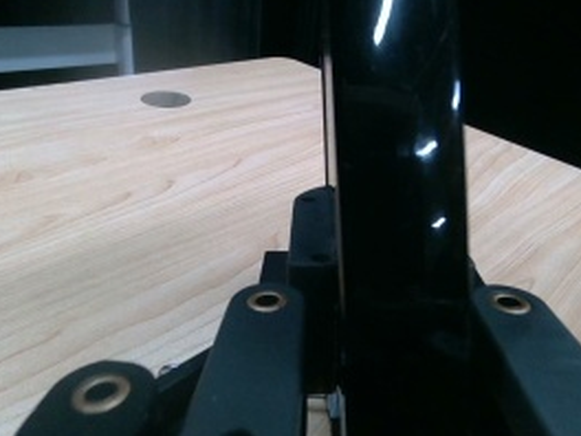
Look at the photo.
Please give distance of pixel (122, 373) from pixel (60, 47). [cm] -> 194.0 cm
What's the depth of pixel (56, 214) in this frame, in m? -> 0.302 m
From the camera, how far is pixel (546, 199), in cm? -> 39.6 cm
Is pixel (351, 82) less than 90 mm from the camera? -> yes
